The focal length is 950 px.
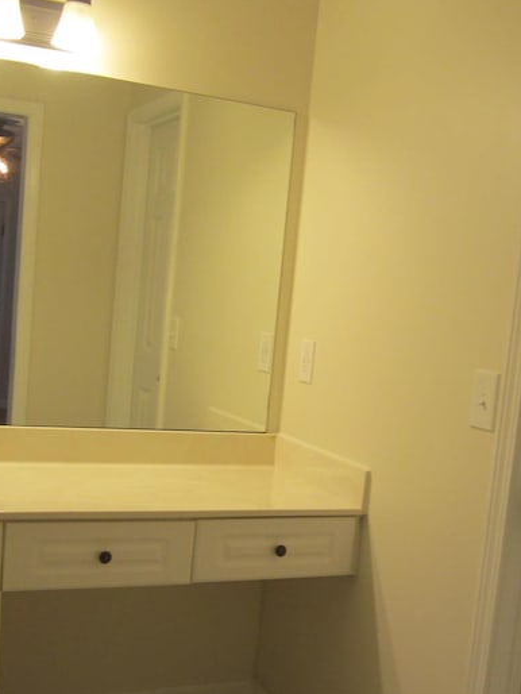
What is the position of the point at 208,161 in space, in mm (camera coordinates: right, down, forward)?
(-151, -537, 2816)

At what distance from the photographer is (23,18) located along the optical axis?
2542mm

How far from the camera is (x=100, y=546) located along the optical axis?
2223 mm

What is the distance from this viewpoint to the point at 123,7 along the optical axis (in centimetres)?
266

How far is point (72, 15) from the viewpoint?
2.54 m

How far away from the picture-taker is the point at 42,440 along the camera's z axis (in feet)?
8.72

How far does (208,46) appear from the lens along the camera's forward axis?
2768 millimetres

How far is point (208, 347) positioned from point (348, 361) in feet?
1.59

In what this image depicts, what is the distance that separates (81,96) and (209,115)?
0.37 m

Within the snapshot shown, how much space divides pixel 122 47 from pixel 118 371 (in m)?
0.89

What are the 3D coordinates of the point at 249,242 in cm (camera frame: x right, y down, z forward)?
(-3, -31, 290)

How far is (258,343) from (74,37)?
995 mm

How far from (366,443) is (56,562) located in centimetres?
85

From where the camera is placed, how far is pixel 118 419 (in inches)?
108

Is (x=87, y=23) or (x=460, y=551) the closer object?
(x=460, y=551)

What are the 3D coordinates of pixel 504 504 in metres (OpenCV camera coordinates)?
(0.51, 0.33, 1.96)

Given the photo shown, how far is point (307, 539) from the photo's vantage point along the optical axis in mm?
2449

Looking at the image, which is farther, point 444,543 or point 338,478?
point 338,478

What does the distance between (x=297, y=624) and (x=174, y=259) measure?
115 centimetres

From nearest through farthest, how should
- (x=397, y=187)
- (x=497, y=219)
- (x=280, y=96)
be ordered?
1. (x=497, y=219)
2. (x=397, y=187)
3. (x=280, y=96)

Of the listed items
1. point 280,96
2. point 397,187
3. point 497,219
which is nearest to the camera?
point 497,219

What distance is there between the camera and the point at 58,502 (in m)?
2.22
